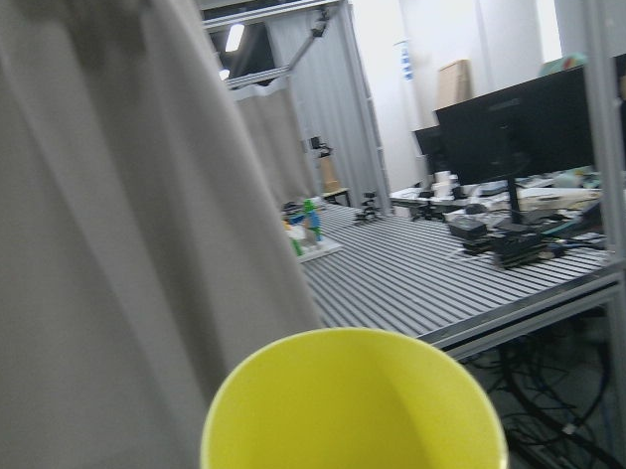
Q: State how much farther from the camera the surface at column 410, row 264 is than the surface at column 359, row 304. Give it in cm.
A: The surface at column 410, row 264 sits 17.8 cm further back.
Q: State how much farther from the camera the surface at column 503, row 270 is than the surface at column 432, row 340. Give it in cm.
A: The surface at column 503, row 270 sits 17.5 cm further back.
Q: State how much farther from the camera the surface at column 417, row 261 is than the surface at column 556, row 228. Give it in cm.
A: The surface at column 417, row 261 sits 17.0 cm further back.
Q: What distance is there between the surface at column 347, row 293 and the surface at column 556, row 228 (cm)?
A: 51.9 cm
Q: the depth at the surface at column 347, row 293 (cm)?
A: It's 116.0 cm away.
Q: Give me the direct distance from the surface at column 417, row 261 to the surface at column 503, row 270. Give it in cm.
A: About 26.9 cm apart.
